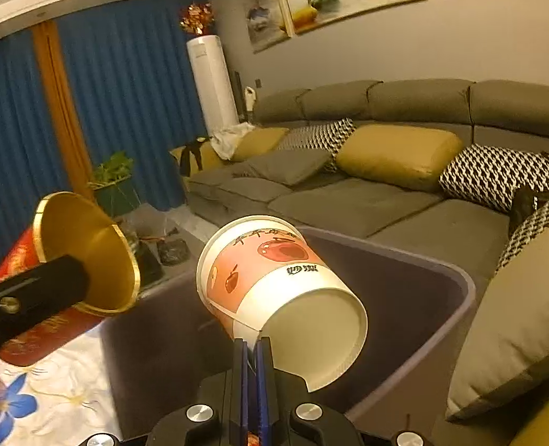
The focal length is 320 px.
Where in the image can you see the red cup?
(86, 254)

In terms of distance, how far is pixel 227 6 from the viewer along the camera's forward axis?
276.4cm

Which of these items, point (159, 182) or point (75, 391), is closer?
point (75, 391)

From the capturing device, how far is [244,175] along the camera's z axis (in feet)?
6.500

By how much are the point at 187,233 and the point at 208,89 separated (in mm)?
2258

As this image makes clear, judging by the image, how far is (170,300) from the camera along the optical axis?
0.284m

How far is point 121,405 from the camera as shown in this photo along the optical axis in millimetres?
151

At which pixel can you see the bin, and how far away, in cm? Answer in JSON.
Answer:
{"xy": [420, 285], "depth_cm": 21.8}

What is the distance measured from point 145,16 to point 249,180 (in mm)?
2394

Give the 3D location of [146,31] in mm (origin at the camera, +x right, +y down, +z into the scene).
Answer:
(-1238, -2032, 2720)

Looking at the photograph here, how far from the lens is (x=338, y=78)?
210.8 cm

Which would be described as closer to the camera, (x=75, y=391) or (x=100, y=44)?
(x=75, y=391)

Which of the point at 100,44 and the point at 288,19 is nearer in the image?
the point at 288,19

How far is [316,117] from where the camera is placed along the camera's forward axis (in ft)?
7.112

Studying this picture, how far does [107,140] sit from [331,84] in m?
2.089

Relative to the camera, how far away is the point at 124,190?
3.988 ft

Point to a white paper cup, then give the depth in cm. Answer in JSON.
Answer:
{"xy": [279, 296], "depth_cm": 11.5}

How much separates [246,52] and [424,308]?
3.211 metres

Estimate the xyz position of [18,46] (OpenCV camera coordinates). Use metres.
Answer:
(-2.356, -1.845, 2.021)

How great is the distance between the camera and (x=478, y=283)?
0.627 meters
